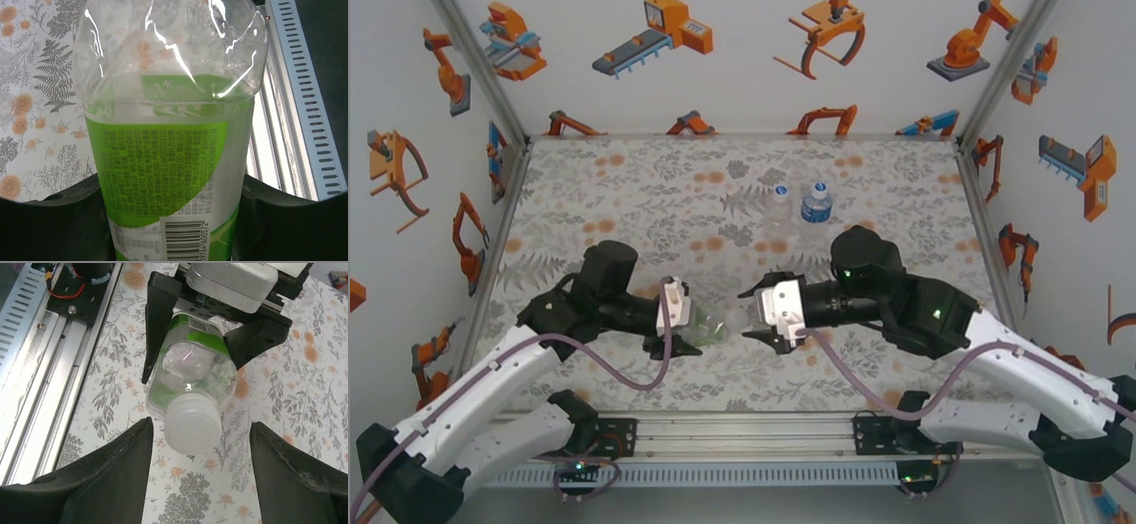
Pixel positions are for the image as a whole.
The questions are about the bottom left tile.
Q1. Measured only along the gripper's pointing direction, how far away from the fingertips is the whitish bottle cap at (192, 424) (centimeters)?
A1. approx. 0.8 cm

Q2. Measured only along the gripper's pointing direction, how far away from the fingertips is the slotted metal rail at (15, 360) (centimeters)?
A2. approx. 20.7 cm

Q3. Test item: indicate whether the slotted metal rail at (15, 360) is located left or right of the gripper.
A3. left

